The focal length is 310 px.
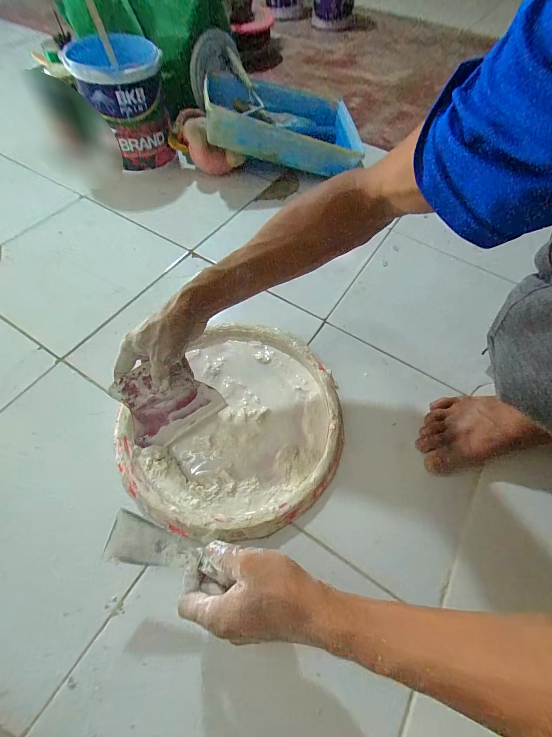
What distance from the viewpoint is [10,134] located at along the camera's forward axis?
126.7 cm

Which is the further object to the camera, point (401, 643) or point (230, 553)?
point (230, 553)

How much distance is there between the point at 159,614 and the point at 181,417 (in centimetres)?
21.7

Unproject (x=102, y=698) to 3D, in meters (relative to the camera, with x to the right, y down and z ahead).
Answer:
(-0.170, 0.324, 0.307)

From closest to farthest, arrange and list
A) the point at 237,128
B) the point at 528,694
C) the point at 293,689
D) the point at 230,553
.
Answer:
the point at 528,694 < the point at 230,553 < the point at 293,689 < the point at 237,128

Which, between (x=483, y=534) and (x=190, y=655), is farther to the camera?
(x=483, y=534)

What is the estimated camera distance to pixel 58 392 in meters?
0.464

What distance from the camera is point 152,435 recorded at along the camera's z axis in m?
0.411

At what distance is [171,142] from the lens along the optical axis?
0.710 meters

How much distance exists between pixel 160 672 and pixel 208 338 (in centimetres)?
40.6

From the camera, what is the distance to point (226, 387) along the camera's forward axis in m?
0.468

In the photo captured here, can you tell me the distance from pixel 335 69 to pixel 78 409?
1467mm

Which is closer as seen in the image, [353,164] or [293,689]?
[293,689]

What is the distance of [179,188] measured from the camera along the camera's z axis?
0.794 metres

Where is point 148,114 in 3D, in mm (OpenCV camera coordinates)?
(-266, -531, 653)

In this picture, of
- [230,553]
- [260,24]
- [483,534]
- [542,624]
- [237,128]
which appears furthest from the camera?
[260,24]

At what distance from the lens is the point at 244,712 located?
0.311m

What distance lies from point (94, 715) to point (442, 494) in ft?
1.482

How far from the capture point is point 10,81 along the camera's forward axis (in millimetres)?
1121

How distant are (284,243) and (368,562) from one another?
15.29 inches

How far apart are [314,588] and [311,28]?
7.249 feet

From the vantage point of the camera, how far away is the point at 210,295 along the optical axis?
35.4 centimetres

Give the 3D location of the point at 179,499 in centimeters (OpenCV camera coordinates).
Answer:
(-12.0, 16.2, 38.7)
